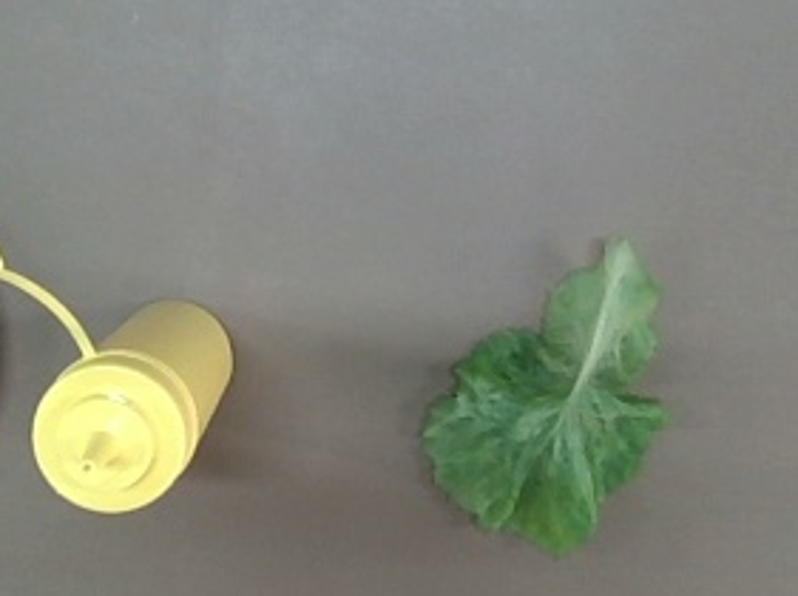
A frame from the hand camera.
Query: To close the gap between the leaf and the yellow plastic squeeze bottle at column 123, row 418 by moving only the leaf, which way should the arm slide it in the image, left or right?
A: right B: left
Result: B
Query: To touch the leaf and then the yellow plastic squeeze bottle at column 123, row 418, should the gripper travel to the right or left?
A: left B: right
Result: A
